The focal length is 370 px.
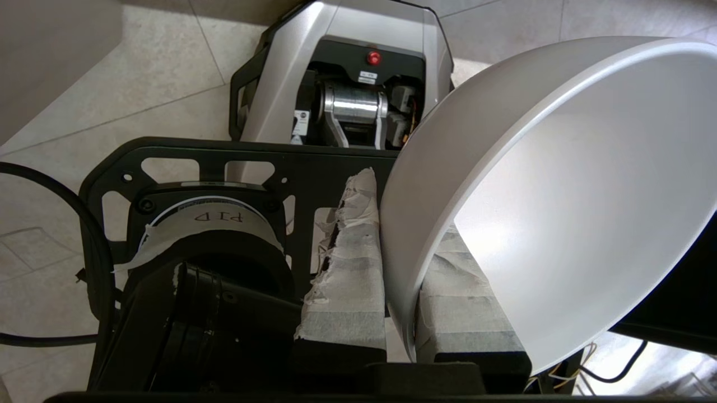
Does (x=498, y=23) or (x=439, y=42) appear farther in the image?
(x=498, y=23)

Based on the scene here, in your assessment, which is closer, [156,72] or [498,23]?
[156,72]

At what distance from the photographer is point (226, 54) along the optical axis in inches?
34.88

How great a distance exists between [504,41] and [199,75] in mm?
888

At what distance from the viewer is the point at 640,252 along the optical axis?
0.581ft

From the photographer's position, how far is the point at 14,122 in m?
0.801

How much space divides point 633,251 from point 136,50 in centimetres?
98.2

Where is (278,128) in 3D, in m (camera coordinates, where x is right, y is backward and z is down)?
(-0.177, -0.787, -0.169)

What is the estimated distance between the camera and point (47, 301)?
1.038 metres

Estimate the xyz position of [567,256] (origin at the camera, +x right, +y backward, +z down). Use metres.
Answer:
(0.106, -0.185, 0.026)

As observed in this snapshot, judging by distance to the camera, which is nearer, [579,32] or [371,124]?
[371,124]

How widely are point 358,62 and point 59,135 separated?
2.371 feet

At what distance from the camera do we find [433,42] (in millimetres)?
794

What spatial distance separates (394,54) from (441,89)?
0.141m

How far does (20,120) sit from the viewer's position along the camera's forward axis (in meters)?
0.803

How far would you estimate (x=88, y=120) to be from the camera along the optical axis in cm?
85.2

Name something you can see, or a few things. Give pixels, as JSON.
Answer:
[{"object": "white dish", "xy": [560, 196]}]

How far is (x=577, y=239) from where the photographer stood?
18.4cm
